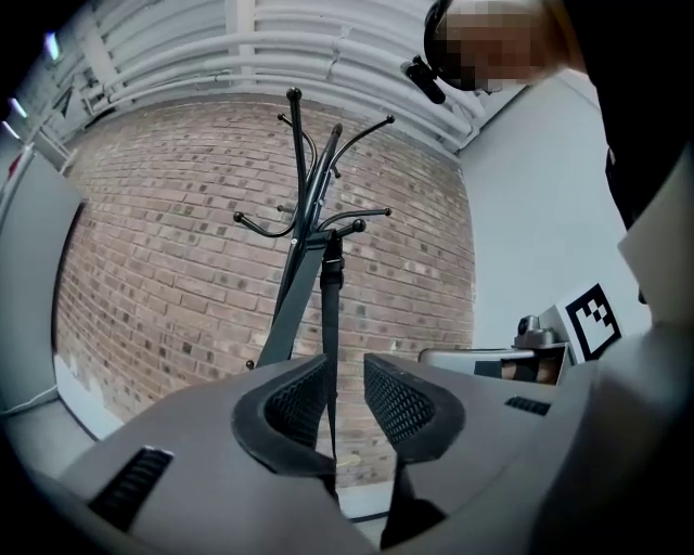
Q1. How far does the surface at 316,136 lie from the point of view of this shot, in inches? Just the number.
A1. 28.9

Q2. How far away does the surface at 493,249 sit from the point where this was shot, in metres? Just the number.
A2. 0.757

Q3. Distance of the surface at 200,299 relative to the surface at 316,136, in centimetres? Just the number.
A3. 97.2

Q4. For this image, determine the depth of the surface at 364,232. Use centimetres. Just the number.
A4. 69.0

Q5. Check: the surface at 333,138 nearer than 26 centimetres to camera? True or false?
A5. False

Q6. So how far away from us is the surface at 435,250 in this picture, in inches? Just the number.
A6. 30.7

